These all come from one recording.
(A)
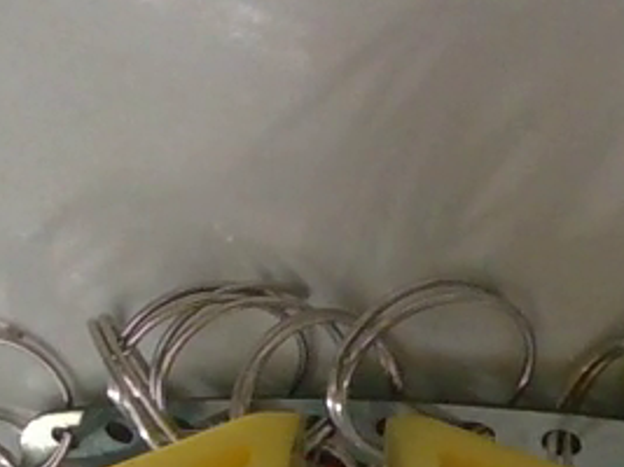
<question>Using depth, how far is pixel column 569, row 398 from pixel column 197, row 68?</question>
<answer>5.3 centimetres.</answer>
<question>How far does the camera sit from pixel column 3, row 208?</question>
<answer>11.3 centimetres.</answer>
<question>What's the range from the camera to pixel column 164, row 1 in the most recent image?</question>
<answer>9.0 centimetres.</answer>
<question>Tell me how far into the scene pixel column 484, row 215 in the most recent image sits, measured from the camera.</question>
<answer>9.4 centimetres.</answer>
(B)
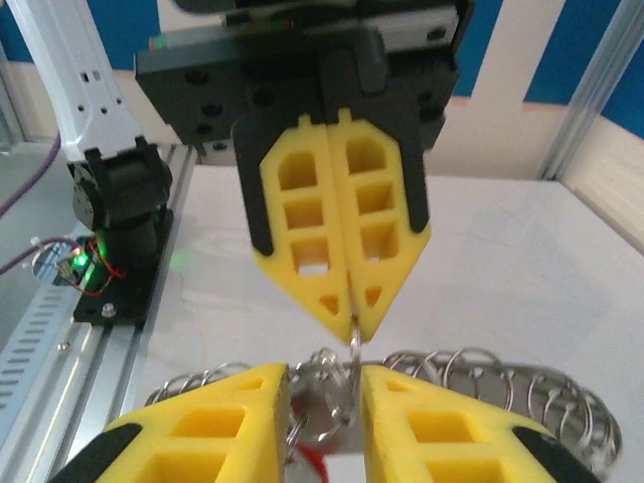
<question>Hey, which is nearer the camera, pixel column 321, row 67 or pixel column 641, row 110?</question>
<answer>Pixel column 321, row 67.</answer>
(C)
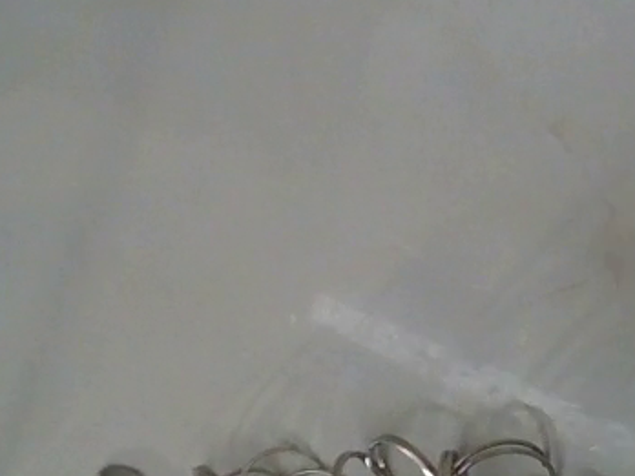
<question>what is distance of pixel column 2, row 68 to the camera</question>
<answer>20.8 centimetres.</answer>
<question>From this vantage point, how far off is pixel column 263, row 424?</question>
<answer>18.1 centimetres.</answer>
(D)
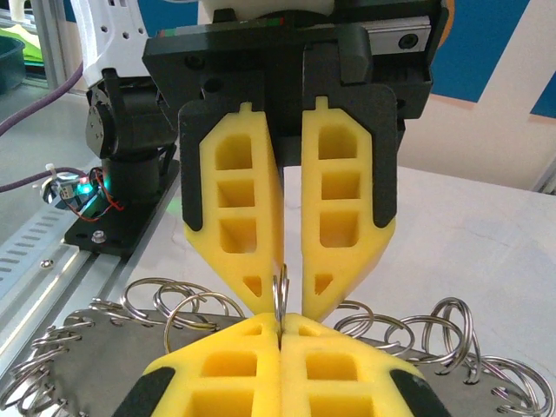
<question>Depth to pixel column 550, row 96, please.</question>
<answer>63.5 centimetres.</answer>
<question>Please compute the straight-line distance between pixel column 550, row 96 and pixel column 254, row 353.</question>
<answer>80.4 centimetres.</answer>
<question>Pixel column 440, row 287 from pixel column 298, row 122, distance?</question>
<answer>34.1 centimetres.</answer>
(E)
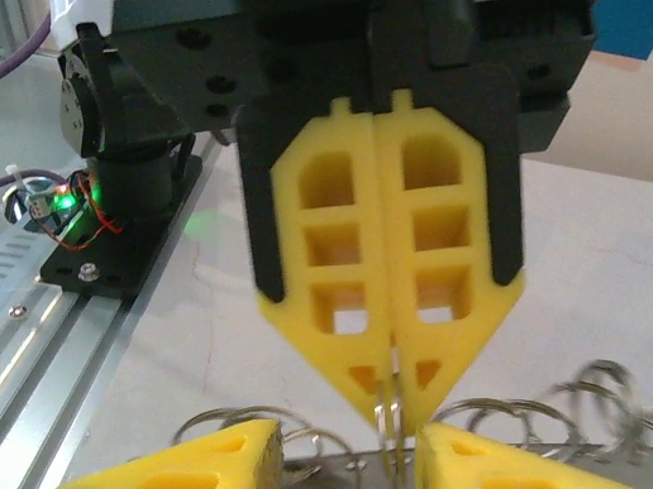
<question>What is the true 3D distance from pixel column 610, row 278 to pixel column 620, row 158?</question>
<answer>32.4 centimetres.</answer>
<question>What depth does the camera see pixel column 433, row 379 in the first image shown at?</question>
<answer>10.8 centimetres.</answer>
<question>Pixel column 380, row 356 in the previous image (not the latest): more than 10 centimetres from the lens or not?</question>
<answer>Nope.</answer>
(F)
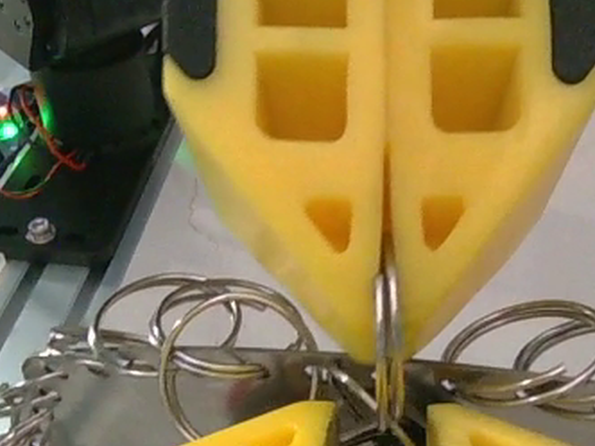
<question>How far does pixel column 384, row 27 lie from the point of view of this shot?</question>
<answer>7.8 centimetres.</answer>
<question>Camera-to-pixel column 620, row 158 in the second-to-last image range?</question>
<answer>70.1 centimetres.</answer>
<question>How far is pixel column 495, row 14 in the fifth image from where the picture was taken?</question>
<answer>11.5 centimetres.</answer>
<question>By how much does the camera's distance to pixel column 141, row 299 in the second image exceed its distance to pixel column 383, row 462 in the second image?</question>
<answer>35.6 centimetres.</answer>
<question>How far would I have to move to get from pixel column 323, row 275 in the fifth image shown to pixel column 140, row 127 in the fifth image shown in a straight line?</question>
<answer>29.0 centimetres.</answer>
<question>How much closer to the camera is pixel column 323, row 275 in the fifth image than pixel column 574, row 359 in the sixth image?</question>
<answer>22.5 centimetres.</answer>
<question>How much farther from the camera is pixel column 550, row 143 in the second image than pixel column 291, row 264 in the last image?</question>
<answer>72.7 centimetres.</answer>
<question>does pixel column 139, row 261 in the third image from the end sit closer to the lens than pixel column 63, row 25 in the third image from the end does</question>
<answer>Yep.</answer>
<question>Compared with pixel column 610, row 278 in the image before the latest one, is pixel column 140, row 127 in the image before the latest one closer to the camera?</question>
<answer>Yep.</answer>
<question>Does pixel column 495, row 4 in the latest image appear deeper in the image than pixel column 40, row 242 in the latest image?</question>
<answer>Nope.</answer>
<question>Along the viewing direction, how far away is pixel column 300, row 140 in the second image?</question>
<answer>10.7 centimetres.</answer>
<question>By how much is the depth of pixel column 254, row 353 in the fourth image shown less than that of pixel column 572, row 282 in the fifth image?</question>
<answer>37.9 centimetres.</answer>
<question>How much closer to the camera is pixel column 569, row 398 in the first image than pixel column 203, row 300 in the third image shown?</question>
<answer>8.3 centimetres.</answer>
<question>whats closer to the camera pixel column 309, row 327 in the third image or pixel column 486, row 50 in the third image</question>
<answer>Pixel column 486, row 50 in the third image.</answer>
